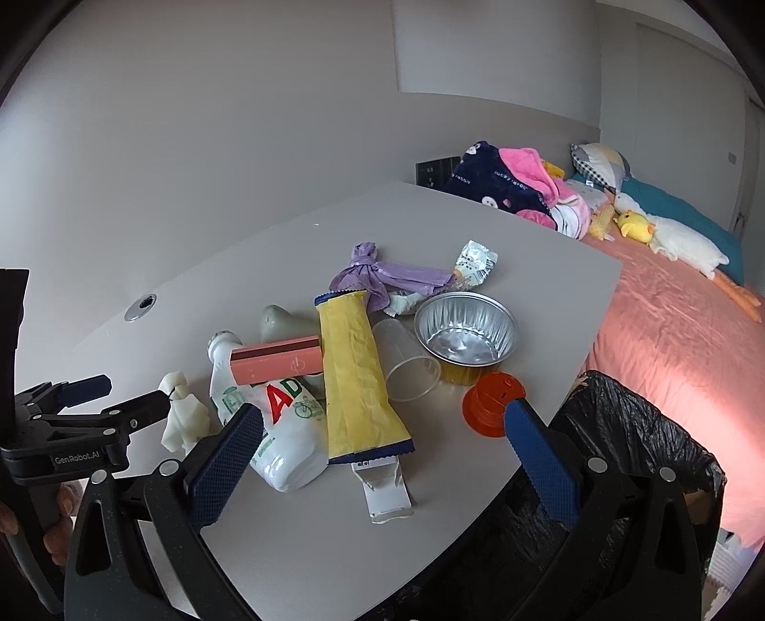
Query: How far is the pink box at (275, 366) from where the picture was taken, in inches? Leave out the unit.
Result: 7.4
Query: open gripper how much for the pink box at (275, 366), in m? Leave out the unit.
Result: 0.026
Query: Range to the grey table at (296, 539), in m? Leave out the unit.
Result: 0.137
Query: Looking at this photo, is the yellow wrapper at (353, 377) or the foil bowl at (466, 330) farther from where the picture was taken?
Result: foil bowl
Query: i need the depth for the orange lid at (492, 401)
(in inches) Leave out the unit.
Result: 6.7
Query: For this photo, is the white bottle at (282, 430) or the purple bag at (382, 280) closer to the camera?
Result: white bottle
